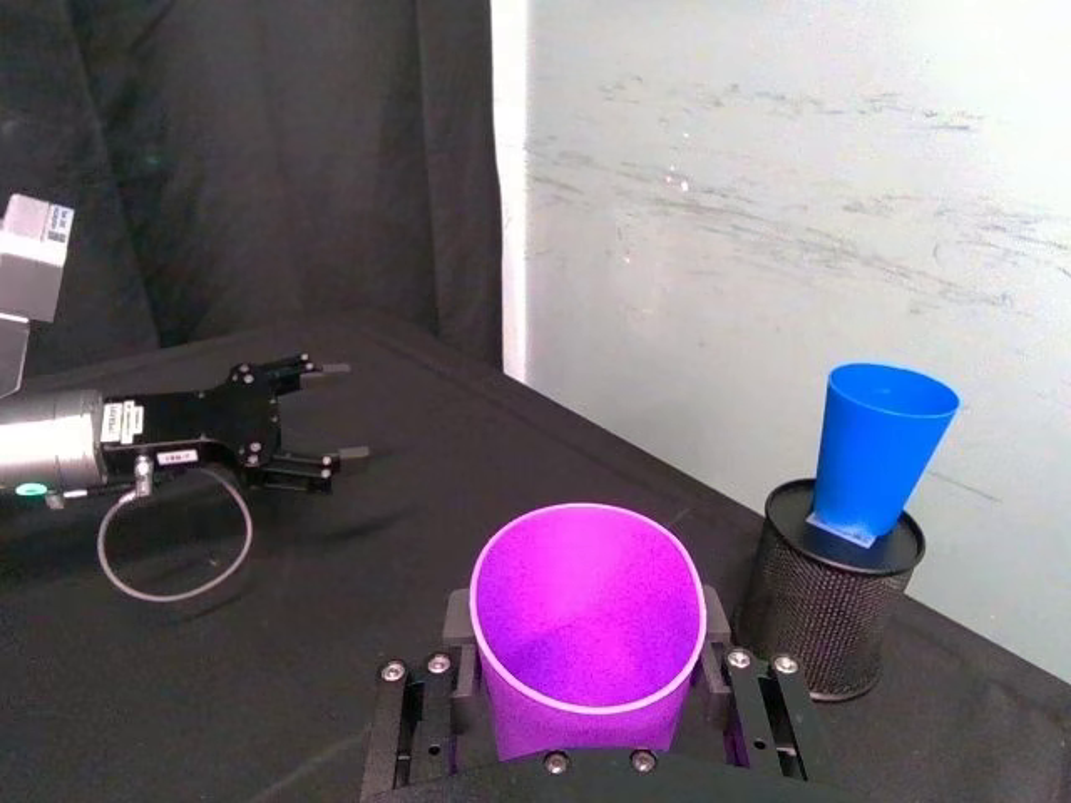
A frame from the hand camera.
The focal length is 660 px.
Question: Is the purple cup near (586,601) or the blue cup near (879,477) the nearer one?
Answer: The purple cup

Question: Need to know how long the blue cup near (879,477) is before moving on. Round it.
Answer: 0.10 m

